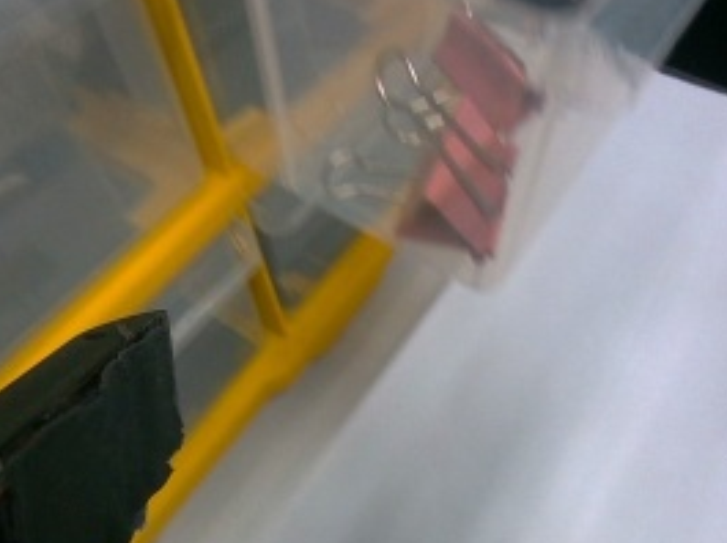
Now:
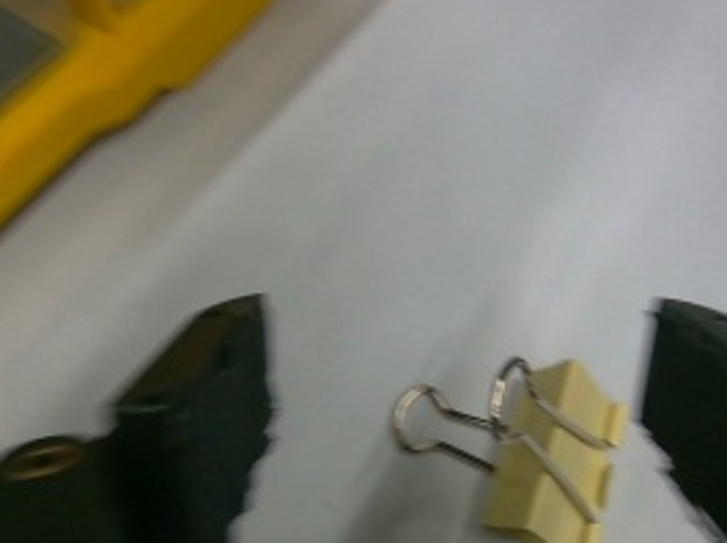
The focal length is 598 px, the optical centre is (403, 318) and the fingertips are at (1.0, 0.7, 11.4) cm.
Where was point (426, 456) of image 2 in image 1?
out of view
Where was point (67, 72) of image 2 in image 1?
[257, 366]
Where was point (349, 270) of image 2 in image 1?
[435, 489]
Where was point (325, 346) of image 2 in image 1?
out of view
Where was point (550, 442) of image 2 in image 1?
out of view
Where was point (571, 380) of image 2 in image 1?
out of view
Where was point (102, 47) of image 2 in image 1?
[278, 346]
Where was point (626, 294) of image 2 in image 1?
[631, 508]
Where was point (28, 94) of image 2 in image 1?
[235, 381]
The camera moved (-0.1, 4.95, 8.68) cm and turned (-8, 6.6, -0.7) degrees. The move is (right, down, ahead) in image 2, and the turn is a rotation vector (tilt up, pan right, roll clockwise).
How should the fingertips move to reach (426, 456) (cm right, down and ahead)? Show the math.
In image 1: out of view, so can't triangulate
Depth by eye ≈ 15.0 cm
Right of the camera = (x - centre x) × depth / focal length = (426 - 403) × 15.0 / 598 = 0.6 cm
Down from the camera = (y - centre y) × depth / focal length = (456 - 318) × 15.0 / 598 = 3.5 cm
Offset = (right, down, depth) - fingertips = (0.6, 3.5, 15.0) - (1.0, 0.7, 11.4) = (-0.4, 2.8, 3.6) cm
Between the fingers? no
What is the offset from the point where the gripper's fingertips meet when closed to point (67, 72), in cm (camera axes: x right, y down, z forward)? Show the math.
In image 1: (257, 366)
Lens distortion: small
Without the rotation = (257, 366) rotated by (8, -6.6, 0.7) degrees = (182, 280)
Parallax in y = 280 - 72 = 208 px
Pixels from centre = 280 - 318 = -38 px
Depth = (focal length × move down - pixels from centre × move ahead) / parallax = (598 × 4.95 - (-38) × 8.68) / 208 = (2960.1 - (-329.84)) / 208 = 3289.94 / 208 = 15.8 cm
Right of the camera ≈ -9.0 cm
Down from the camera ≈ -6.6 cm
Offset = (right, down, depth) - fingertips = (-9.0, -6.6, 15.8) - (1.0, 0.7, 11.4) = (-10.0, -7.3, 4.4) cm
Between the fingers? no
